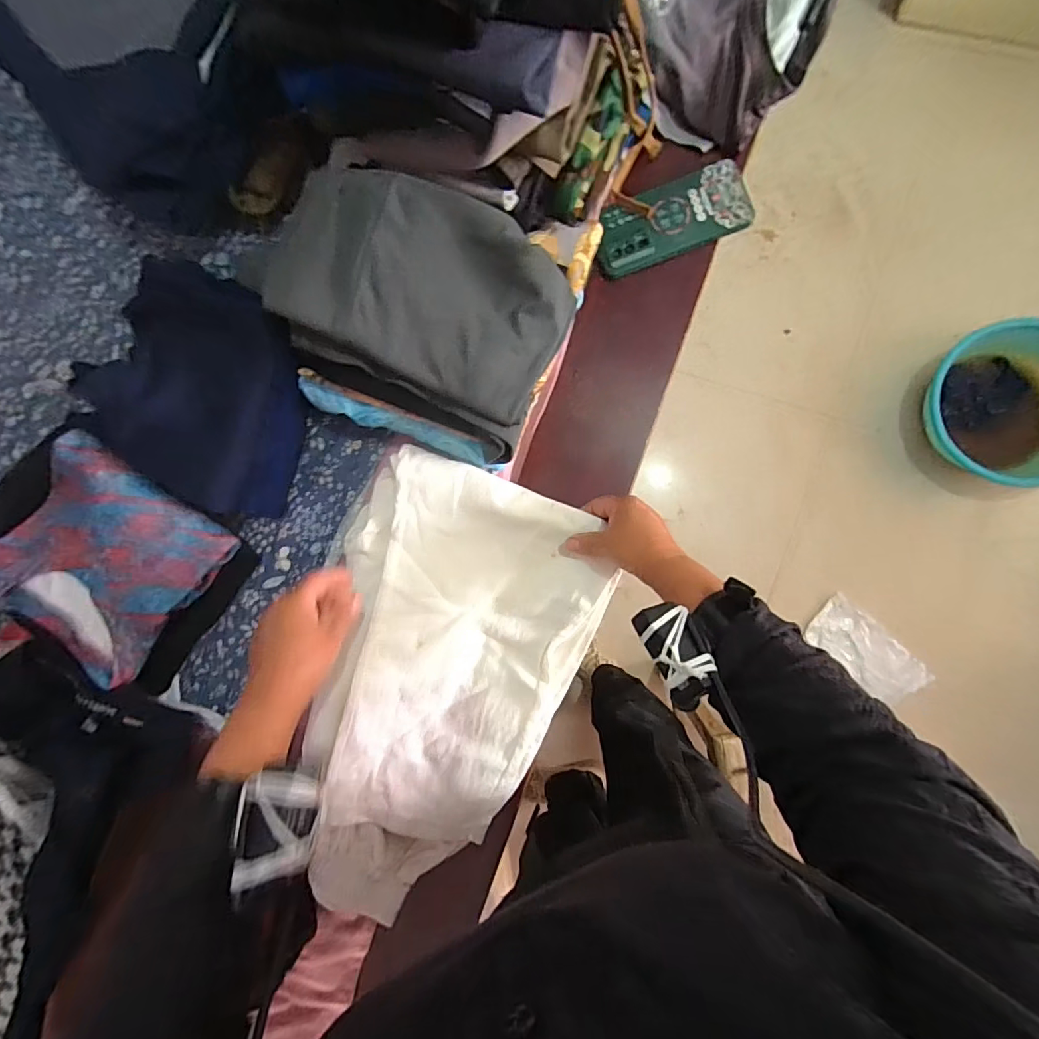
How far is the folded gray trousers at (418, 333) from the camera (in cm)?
44.1
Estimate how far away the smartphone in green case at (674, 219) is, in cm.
51.9
